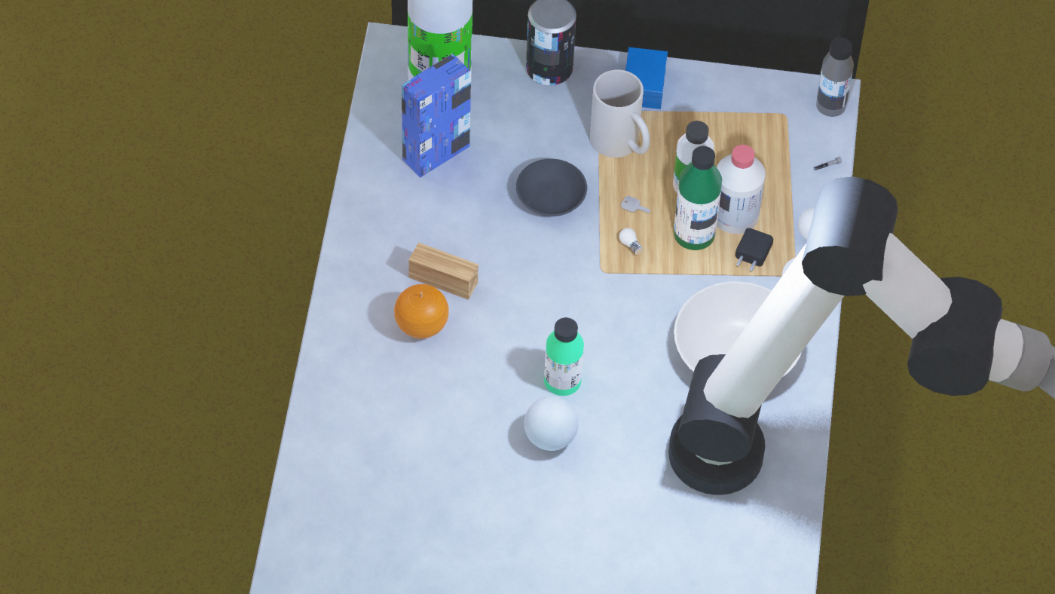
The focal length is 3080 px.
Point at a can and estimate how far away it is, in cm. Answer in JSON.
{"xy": [550, 41], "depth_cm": 421.9}
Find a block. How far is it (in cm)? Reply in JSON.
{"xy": [443, 270], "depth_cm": 406.5}
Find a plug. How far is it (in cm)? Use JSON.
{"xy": [753, 247], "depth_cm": 412.2}
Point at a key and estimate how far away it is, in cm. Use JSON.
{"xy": [633, 205], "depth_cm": 418.1}
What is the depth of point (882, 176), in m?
5.046
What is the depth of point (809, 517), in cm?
391.3
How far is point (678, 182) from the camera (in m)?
4.177
